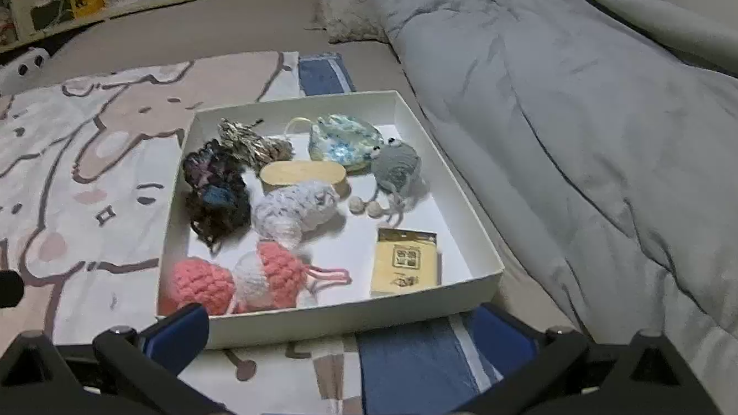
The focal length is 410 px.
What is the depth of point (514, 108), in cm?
44.5
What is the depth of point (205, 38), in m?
0.854
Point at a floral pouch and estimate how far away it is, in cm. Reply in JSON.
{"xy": [344, 146], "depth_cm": 46.1}
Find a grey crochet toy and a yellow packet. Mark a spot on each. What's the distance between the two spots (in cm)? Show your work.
Grey crochet toy: at (396, 165), depth ≈ 41.4 cm
Yellow packet: at (403, 264), depth ≈ 33.2 cm
Gap across the image ≈ 8.9 cm
Depth gap = 41.4 − 33.2 = 8.2 cm
Distance = √(gap across the image² + depth gap²) = √(8.9² + 8.2²) = 12.1 cm
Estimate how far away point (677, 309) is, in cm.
21.4
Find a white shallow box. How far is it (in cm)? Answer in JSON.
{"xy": [474, 230], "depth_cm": 34.8}
